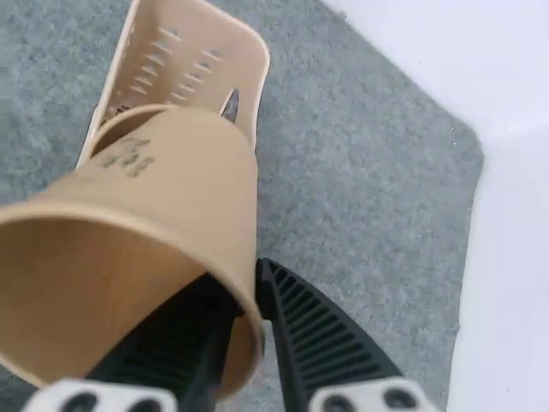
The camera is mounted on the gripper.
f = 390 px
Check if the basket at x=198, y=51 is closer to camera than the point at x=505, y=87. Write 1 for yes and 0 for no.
1
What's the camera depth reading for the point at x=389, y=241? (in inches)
18.4 inches
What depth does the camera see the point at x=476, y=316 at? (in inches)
20.2 inches
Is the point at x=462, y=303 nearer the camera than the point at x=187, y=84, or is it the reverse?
the point at x=187, y=84
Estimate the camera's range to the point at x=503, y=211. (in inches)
21.7 inches
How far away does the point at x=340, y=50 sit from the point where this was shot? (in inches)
18.9 inches
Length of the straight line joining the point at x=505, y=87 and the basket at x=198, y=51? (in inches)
18.1 inches
